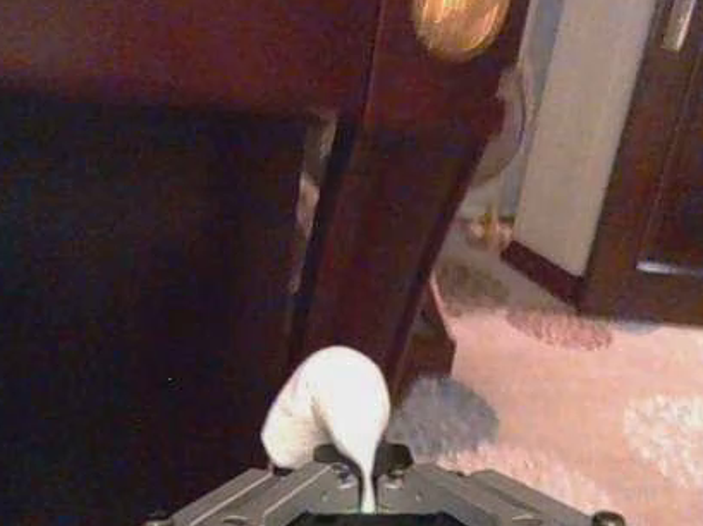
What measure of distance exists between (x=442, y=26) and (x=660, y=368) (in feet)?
5.49

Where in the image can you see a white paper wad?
[330, 404]

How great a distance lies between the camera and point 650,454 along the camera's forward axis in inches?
52.63

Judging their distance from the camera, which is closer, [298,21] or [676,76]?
[298,21]

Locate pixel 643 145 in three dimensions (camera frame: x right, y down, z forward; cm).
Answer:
(80.1, -32.1, 189.1)

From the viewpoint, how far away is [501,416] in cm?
139.6

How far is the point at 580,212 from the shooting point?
6.918ft

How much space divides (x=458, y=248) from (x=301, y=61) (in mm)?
2268

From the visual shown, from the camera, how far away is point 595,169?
2050mm

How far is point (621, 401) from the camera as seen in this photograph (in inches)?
60.72

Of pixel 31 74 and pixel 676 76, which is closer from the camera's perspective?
pixel 31 74

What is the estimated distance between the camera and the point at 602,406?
1501 mm

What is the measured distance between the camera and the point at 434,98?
31.0 cm

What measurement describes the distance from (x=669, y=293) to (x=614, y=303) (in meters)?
0.17

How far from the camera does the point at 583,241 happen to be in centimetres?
208.8

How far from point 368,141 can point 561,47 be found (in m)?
2.15

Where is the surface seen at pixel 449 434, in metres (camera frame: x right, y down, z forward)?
(0.192, 0.336, 1.309)

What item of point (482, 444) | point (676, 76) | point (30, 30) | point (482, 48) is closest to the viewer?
point (30, 30)
